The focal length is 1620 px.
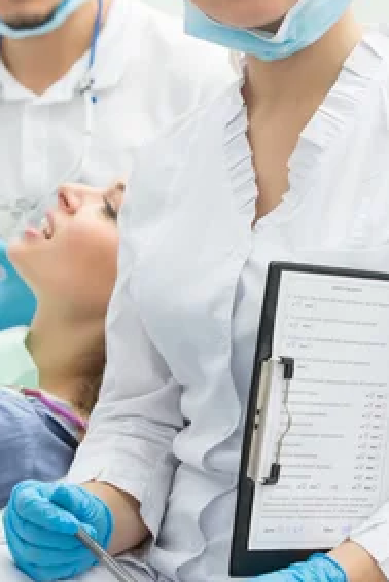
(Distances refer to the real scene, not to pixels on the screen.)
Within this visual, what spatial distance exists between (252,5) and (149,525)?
0.52m

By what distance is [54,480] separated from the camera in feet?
6.27

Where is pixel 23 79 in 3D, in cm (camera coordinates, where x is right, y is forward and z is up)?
(-27, 255, 33)

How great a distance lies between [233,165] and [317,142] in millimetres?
121

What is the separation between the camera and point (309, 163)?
1549 millimetres

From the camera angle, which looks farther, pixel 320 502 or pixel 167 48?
pixel 167 48

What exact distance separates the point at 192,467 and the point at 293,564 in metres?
0.24

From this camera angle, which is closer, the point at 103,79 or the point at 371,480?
the point at 371,480

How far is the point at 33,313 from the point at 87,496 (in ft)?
2.69

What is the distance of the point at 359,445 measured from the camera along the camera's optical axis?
1444mm

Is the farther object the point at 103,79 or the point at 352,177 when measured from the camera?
the point at 103,79

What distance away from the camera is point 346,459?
1443mm

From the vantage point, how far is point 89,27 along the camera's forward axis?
255 centimetres

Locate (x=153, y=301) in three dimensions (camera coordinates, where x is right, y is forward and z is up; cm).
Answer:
(-4, 162, -1)

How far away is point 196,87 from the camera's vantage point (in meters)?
2.46

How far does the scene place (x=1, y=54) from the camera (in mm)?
2591

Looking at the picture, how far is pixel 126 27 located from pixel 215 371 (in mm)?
1095

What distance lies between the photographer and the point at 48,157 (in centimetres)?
246

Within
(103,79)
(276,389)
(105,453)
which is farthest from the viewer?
(103,79)

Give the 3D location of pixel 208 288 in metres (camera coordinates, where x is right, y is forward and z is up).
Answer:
(0.01, 1.56, 0.00)

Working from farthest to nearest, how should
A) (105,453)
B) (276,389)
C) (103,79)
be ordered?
(103,79) > (105,453) > (276,389)

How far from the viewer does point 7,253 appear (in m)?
2.20

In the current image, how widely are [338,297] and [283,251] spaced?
0.14 meters
